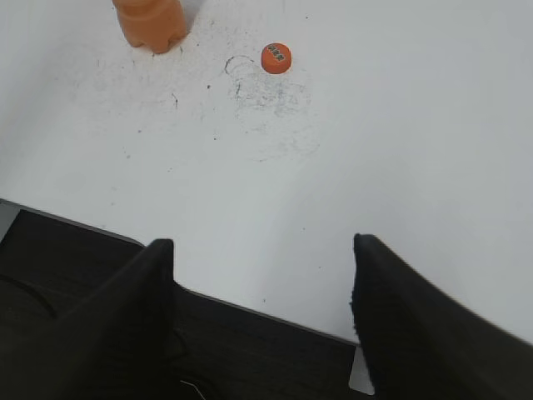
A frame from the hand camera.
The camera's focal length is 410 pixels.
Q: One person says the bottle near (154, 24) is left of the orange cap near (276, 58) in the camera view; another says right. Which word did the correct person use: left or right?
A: Left.
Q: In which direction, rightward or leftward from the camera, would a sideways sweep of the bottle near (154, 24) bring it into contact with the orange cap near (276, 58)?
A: Rightward.
